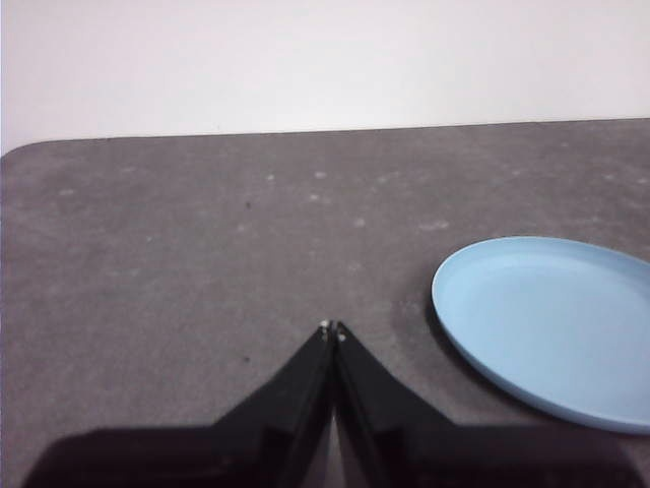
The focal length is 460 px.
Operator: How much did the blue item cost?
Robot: The photo doesn't show its price, so I can't tell.
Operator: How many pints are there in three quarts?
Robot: There are six pints in three quarts.
Operator: Which one is more distant from the lens: point (x=633, y=402) or the plate near (x=555, y=325)?
Robot: The plate near (x=555, y=325)
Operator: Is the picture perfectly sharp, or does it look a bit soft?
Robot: It looks a bit soft, without much crisp fine detail.
Operator: How far off is point (x=201, y=322) from whoever took this picture?
Robot: 13.6 inches
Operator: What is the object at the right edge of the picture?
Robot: A light blue plate
